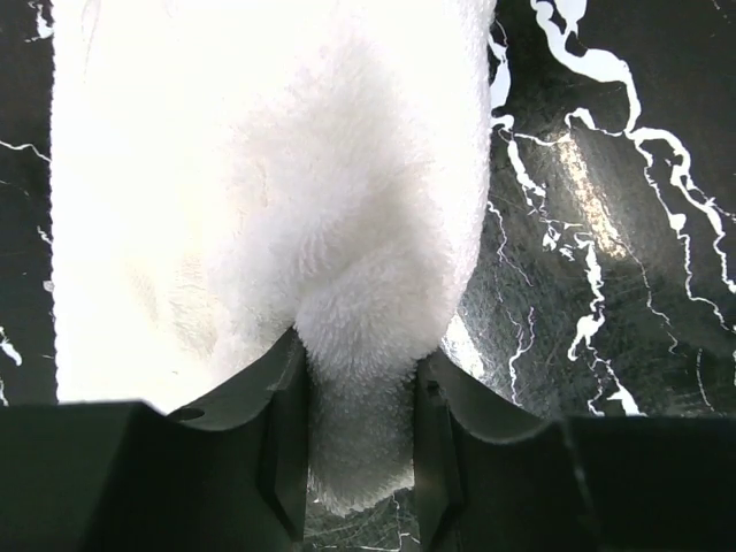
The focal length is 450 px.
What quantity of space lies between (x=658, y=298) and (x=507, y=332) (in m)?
0.07

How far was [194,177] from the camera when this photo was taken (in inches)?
6.10

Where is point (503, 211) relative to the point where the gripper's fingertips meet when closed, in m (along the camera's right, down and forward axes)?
(0.056, -0.047, 0.031)

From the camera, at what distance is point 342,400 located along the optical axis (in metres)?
0.12

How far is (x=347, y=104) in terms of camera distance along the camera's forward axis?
124mm

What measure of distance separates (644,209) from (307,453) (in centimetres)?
16.2

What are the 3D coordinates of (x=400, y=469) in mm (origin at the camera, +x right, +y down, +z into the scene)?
(9, 53, 126)

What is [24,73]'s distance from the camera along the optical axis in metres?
0.17

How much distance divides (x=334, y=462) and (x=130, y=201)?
11.7 centimetres

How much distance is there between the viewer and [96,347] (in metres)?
0.17

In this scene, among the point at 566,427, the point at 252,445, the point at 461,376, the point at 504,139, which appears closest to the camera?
the point at 566,427

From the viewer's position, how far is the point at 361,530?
196 millimetres

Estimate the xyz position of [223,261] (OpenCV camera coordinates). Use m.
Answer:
(-0.048, -0.006, 0.148)

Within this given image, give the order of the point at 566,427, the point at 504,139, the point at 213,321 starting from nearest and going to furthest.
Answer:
the point at 566,427 → the point at 213,321 → the point at 504,139

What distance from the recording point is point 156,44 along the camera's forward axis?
154 mm

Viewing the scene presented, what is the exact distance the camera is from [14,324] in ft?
0.59

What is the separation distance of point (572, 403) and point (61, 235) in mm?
218

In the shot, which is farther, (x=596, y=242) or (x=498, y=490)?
(x=596, y=242)

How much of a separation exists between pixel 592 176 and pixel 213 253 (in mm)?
150

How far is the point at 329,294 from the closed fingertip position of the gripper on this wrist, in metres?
0.04

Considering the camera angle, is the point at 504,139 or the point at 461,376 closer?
the point at 461,376

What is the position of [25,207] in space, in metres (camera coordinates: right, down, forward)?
(-0.135, -0.028, 0.174)

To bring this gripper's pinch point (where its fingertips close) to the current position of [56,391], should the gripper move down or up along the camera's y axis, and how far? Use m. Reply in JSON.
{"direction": "down", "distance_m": 0.027}

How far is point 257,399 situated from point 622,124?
176 millimetres

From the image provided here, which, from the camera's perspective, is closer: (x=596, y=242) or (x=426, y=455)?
(x=426, y=455)

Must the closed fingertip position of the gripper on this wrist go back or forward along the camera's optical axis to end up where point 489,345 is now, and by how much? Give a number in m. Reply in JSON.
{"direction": "forward", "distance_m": 0.038}

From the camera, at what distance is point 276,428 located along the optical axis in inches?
3.27
